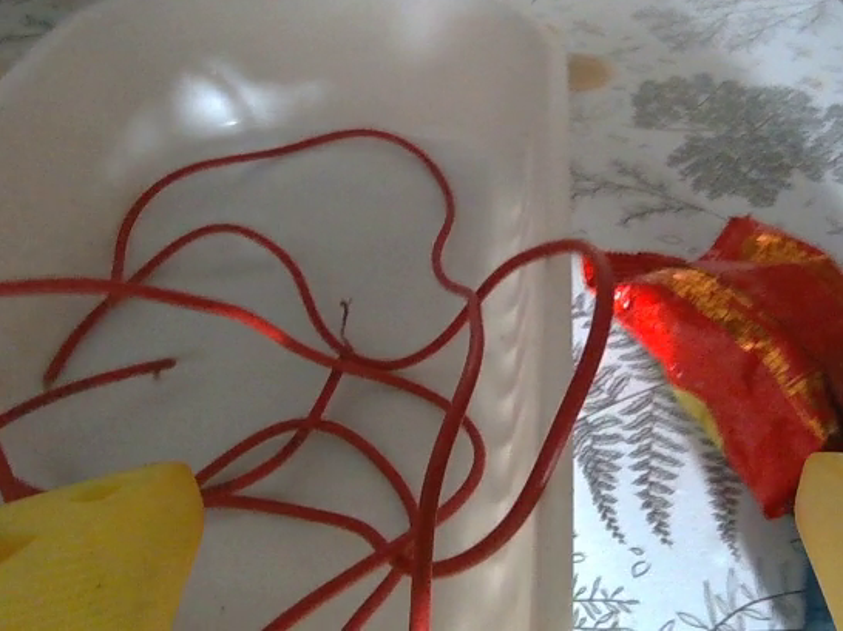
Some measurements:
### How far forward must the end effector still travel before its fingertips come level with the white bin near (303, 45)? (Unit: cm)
17.2 cm

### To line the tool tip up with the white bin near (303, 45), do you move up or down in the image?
up

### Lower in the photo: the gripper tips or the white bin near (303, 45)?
the gripper tips

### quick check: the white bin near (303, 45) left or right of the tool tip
left

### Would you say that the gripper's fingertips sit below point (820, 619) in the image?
no

